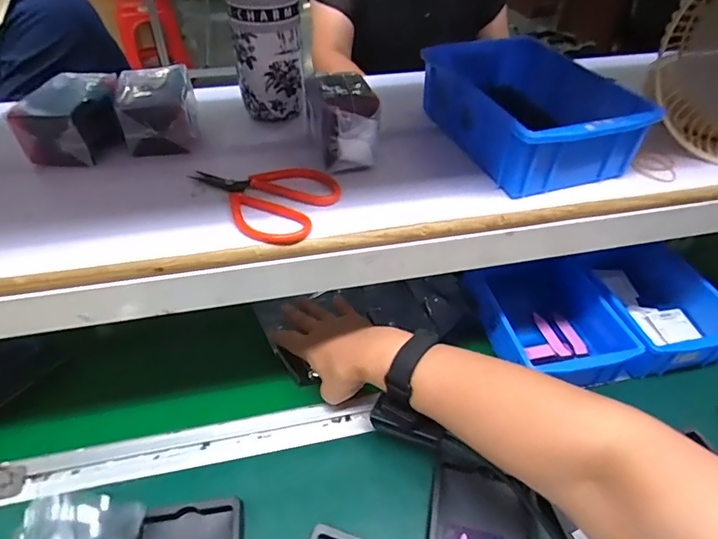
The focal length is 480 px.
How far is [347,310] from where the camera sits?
538mm

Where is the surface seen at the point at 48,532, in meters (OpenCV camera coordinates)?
(-0.251, 0.213, 0.387)

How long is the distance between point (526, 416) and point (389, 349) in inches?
5.44

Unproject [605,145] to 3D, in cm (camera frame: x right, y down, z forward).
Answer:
(20.8, -10.5, 40.3)

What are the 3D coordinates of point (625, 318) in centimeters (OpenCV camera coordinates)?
(29.1, 5.4, 52.4)

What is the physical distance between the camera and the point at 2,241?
370 mm

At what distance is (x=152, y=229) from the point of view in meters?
0.38

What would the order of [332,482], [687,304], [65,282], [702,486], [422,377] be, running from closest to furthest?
1. [702,486]
2. [65,282]
3. [422,377]
4. [332,482]
5. [687,304]

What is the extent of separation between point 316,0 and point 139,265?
770mm

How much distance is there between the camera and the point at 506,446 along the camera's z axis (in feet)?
1.16

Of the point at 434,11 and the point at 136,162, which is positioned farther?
the point at 434,11

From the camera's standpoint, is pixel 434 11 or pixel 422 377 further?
pixel 434 11

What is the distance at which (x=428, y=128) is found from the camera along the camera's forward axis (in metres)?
0.50

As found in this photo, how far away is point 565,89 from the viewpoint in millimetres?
476

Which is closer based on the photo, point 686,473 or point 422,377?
point 686,473

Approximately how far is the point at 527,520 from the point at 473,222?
26.9 cm

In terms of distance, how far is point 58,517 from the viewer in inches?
15.71

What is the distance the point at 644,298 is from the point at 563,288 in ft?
0.39

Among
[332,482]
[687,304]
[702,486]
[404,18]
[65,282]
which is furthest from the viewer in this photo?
[404,18]

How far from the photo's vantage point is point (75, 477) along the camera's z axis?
1.496 feet

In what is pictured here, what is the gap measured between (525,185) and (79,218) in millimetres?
368

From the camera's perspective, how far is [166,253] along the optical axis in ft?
1.18

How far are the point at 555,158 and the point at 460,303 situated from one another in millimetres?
268
